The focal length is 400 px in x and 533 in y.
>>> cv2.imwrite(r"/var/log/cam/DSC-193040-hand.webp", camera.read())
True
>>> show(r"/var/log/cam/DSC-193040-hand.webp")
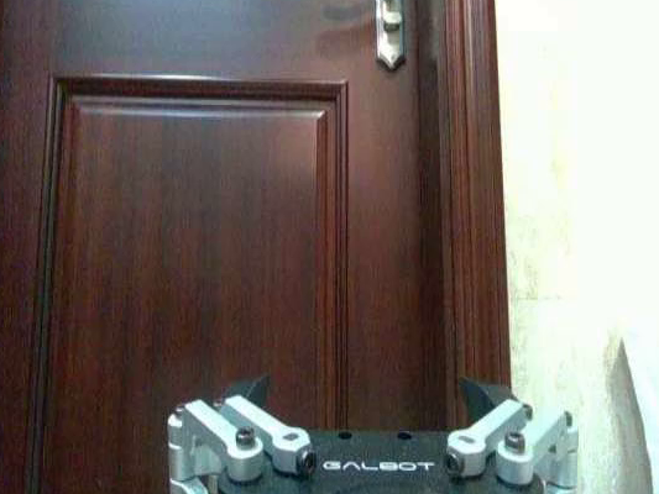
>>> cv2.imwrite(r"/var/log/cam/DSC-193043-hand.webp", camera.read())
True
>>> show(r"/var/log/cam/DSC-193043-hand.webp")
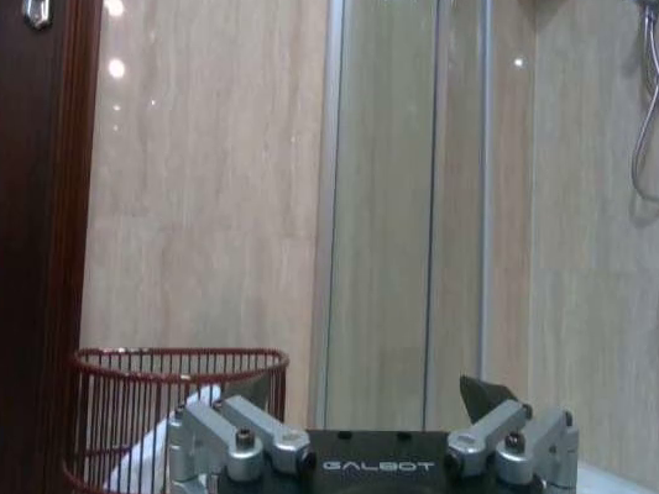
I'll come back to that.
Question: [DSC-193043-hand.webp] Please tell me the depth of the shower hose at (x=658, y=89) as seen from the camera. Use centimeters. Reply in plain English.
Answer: Maybe 106.0 cm.

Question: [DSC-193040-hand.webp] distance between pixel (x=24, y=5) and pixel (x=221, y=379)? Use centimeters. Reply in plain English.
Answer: My estimate is 50.1 cm.

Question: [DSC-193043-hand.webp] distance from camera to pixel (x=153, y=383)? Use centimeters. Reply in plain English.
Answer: Its depth is about 58.2 cm.

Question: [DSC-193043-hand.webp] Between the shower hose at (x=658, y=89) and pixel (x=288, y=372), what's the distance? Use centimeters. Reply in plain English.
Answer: Just about 113.6 cm.

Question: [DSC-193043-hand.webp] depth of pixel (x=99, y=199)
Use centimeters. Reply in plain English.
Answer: Roughly 78.3 cm.

